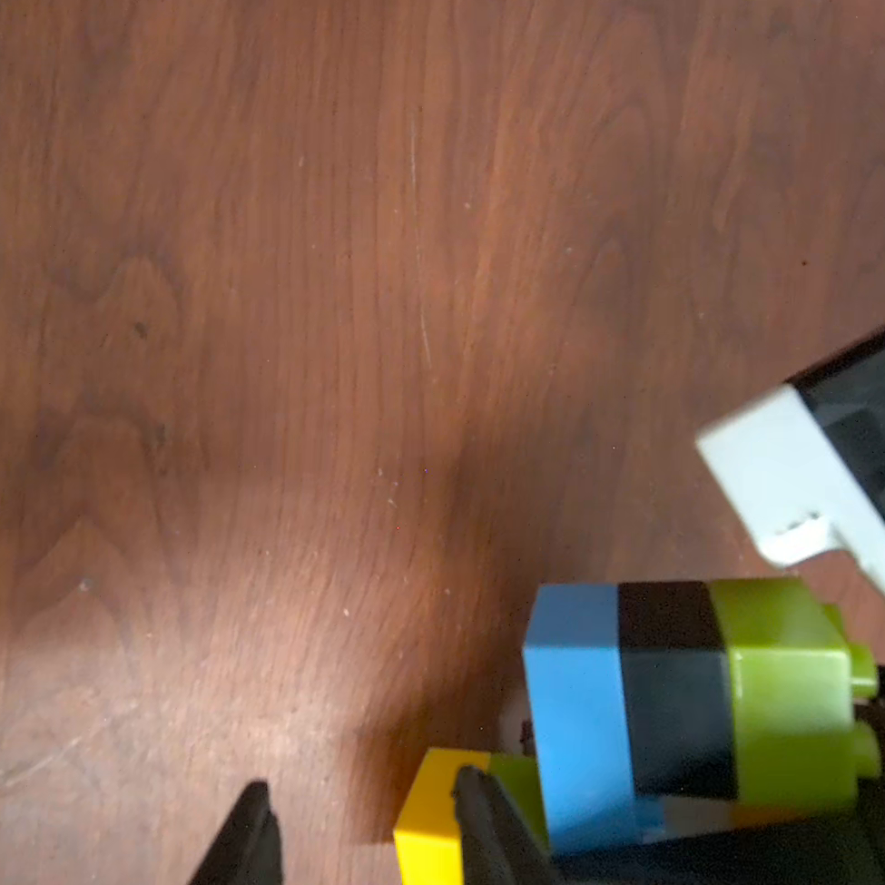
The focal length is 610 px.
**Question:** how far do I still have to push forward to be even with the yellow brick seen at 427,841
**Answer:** 23 mm

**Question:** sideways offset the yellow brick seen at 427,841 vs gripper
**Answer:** right 10 mm

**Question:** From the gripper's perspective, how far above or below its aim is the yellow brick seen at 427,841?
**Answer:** down 51 mm

